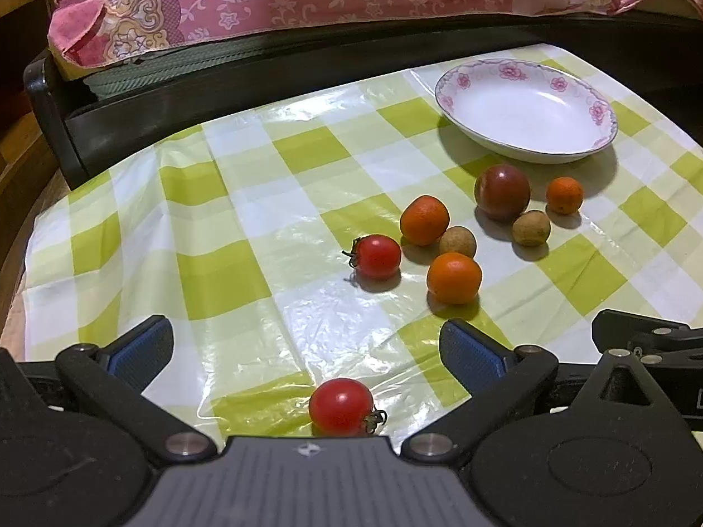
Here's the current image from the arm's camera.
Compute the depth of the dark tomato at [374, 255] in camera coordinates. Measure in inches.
Approx. 9.8 in
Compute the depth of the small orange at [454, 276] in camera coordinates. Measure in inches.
Approx. 8.9 in
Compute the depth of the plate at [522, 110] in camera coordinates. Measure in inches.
Approx. 14.6 in
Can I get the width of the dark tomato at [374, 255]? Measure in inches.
Approx. 1.3 in
